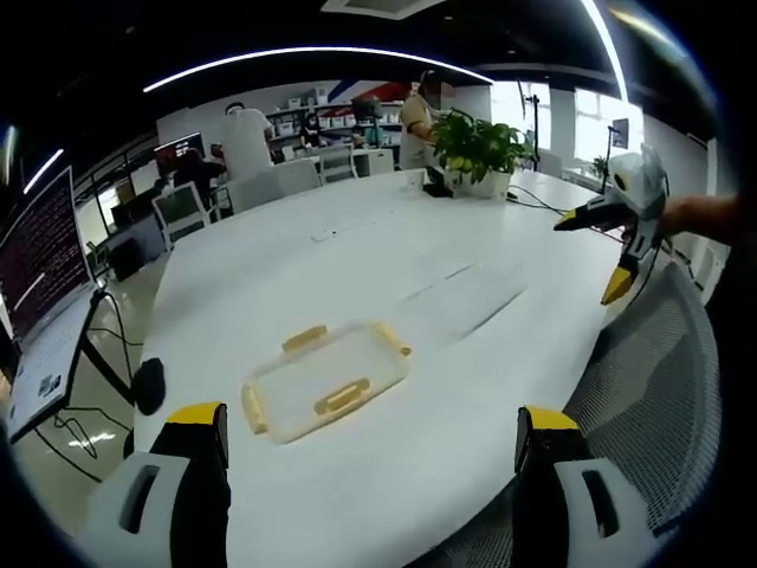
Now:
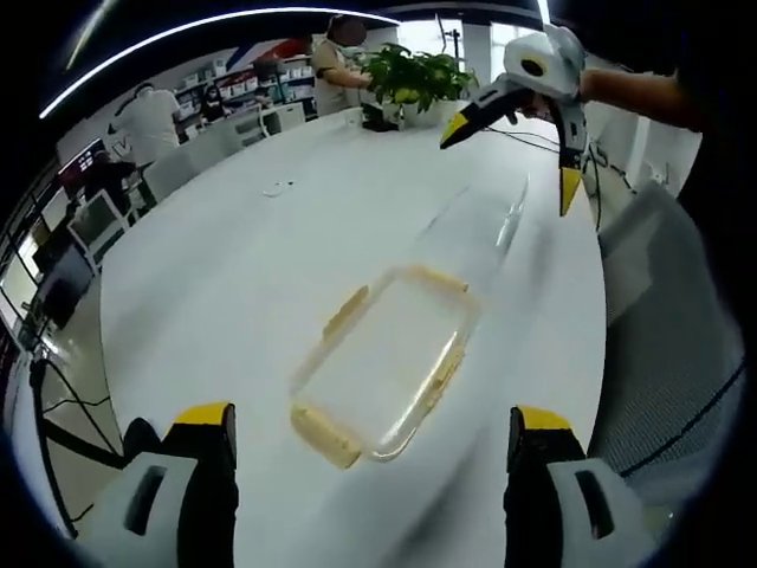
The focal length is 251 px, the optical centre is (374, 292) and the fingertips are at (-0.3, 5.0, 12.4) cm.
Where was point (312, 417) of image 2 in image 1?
[251, 393]
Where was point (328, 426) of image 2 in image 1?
[255, 402]
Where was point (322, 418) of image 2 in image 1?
[255, 396]
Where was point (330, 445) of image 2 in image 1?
[251, 414]
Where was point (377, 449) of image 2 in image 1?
[280, 434]
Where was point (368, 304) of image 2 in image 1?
[327, 341]
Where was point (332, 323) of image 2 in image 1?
[290, 344]
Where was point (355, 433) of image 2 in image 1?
[269, 416]
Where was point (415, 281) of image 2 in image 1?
[372, 335]
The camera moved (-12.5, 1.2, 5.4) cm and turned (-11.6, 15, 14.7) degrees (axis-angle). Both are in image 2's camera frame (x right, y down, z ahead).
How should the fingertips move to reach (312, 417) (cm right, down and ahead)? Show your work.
Same point in image 1: (251, 393)
Lens distortion: too large to triangulate
Depth by eye ≈ 17.4 cm
Right of the camera ≈ -4.8 cm
Down from the camera ≈ 9.7 cm
Offset = (right, down, depth) - fingertips = (-4.8, 9.7, 17.4) - (-0.3, 5.0, 12.4) = (-4.5, 4.7, 5.0) cm
Would the fingertips close on that exact spot? no
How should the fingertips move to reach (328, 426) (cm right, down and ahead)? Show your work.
Same point in image 1: (255, 402)
Lens distortion: too large to triangulate
Depth by eye ≈ 17.0 cm
Right of the camera ≈ -3.5 cm
Down from the camera ≈ 10.2 cm
Offset = (right, down, depth) - fingertips = (-3.5, 10.2, 17.0) - (-0.3, 5.0, 12.4) = (-3.2, 5.2, 4.6) cm
Would the fingertips close on that exact spot? no
